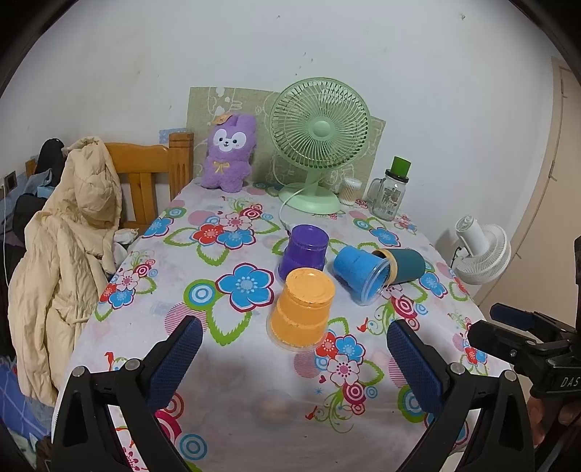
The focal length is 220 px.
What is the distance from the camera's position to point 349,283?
0.33 meters

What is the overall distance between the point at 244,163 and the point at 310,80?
283 mm

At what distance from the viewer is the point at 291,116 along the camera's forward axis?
1.287ft

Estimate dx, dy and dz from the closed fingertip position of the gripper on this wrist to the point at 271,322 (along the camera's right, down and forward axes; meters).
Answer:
(-0.026, 0.048, 0.128)

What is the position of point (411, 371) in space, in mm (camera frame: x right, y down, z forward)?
(52, 52, 78)

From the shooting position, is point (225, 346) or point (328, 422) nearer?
point (328, 422)

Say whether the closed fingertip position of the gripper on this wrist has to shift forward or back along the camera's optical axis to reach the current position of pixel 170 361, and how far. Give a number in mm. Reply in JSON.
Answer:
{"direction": "back", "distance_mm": 57}

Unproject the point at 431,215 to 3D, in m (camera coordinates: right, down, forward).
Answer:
(0.568, -0.157, 0.777)

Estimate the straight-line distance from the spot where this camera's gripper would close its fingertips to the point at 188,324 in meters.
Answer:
0.06

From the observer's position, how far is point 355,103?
0.37 metres

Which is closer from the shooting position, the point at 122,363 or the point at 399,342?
the point at 399,342

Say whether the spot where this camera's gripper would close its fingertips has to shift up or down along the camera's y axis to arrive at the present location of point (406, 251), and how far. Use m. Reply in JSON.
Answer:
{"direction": "up", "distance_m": 0.039}

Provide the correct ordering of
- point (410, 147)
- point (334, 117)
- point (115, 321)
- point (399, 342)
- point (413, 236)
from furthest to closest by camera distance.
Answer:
1. point (410, 147)
2. point (413, 236)
3. point (334, 117)
4. point (115, 321)
5. point (399, 342)

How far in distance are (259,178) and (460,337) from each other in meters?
0.67

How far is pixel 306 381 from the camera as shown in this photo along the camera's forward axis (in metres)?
0.22

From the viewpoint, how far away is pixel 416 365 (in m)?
0.07

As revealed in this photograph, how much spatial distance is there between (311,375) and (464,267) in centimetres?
82.5

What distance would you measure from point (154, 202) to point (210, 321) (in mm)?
593

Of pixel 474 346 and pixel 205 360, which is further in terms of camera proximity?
pixel 205 360

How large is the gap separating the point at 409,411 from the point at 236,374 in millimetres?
210

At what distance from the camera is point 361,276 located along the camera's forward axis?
0.31 m

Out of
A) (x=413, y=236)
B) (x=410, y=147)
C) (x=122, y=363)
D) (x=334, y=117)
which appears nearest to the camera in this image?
(x=122, y=363)

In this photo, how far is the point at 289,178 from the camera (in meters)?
0.68

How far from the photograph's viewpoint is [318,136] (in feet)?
1.33

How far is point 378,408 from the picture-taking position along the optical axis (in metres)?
0.20

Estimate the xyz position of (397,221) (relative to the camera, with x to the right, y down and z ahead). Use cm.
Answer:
(32.6, -10.0, 63.7)

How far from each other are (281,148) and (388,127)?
15.50 inches
